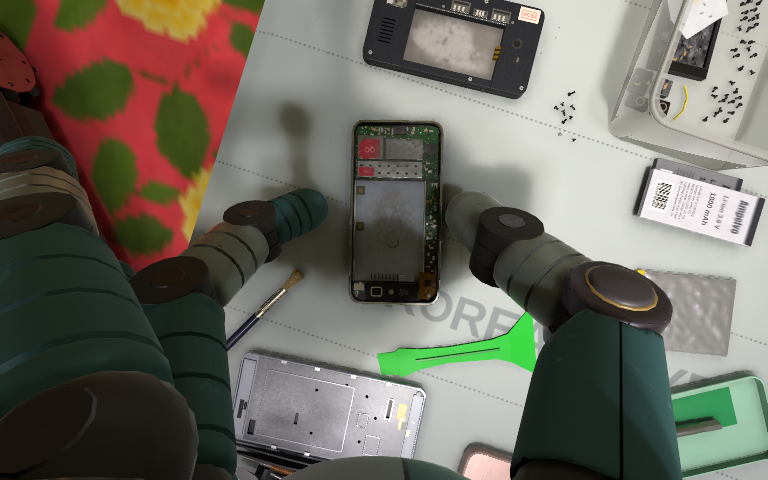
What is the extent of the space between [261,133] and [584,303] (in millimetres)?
227

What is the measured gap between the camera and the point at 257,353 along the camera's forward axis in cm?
24.1

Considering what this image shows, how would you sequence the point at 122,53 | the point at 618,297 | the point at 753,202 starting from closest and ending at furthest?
the point at 618,297 < the point at 753,202 < the point at 122,53

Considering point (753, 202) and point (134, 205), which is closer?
point (753, 202)

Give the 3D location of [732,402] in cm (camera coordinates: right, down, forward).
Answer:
(25.2, 11.8, 23.9)

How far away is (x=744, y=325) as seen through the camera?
0.785 ft

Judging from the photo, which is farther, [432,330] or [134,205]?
[134,205]

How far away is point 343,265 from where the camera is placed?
0.799ft

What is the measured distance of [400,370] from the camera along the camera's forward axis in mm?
242

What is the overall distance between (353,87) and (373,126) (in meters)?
0.034

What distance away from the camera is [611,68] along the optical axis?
0.237 meters

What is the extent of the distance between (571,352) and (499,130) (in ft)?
0.590

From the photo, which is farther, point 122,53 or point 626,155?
point 122,53

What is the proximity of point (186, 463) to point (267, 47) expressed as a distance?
26.2 cm

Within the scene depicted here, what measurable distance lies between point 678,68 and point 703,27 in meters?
0.032

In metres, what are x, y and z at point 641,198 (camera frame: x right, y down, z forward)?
(0.186, -0.030, 0.238)

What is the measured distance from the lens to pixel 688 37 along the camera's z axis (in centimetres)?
22.9

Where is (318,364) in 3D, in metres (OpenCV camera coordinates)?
(-0.048, 0.091, 0.243)

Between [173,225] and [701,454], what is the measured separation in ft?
2.067

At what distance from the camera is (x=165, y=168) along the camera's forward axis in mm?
495

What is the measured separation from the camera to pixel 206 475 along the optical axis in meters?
0.077

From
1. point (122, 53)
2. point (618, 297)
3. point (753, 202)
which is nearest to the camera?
point (618, 297)

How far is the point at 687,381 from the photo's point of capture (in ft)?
0.790
